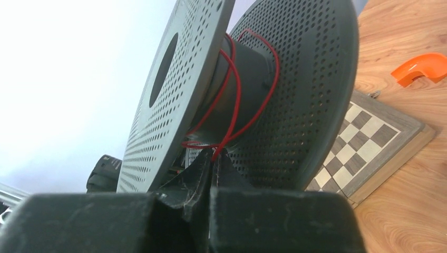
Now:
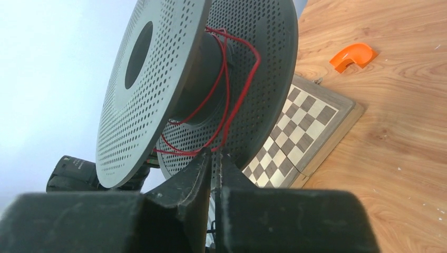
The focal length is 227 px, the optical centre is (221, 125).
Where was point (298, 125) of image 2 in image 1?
[347, 143]
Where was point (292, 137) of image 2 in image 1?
[340, 156]
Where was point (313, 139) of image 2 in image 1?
[366, 162]
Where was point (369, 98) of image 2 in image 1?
[443, 119]
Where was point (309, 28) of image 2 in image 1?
[365, 34]
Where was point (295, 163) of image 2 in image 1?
[342, 186]
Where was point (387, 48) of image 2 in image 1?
out of view
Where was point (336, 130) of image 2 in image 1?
[396, 154]
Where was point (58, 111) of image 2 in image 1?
[108, 111]
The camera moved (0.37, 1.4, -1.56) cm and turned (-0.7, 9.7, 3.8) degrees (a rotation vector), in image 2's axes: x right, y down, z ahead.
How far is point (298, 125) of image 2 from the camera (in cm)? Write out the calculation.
Same point in image 1: (347, 143)
Lens distortion: small
With the camera's turn undone = (347, 143) rotated by (0.7, -9.7, -3.8) degrees = (301, 132)
Shift in y = 132 - 125 = 7 px, too small to triangulate
Estimated depth: about 44.3 cm
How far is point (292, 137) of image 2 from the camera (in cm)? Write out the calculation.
Same point in image 1: (340, 156)
Lens distortion: small
With the camera's turn undone = (340, 156) rotated by (0.7, -9.7, -3.8) degrees = (296, 145)
Shift in y = 145 - 137 = 8 px, too small to triangulate
Estimated depth: about 43.9 cm
